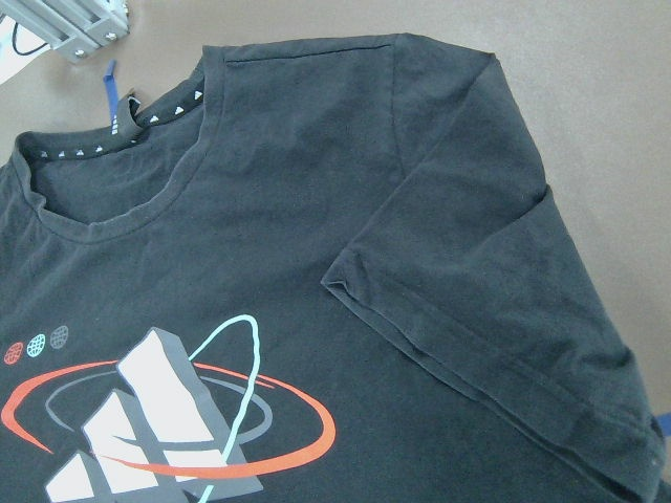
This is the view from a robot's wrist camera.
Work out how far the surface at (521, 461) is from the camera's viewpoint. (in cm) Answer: 23.4 centimetres
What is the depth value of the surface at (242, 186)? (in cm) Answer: 33.1 centimetres
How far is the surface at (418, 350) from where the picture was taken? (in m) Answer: 0.262 metres
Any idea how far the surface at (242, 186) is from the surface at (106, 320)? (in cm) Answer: 13.7 centimetres
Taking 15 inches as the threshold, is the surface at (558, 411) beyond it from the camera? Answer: no
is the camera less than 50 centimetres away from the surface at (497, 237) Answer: yes
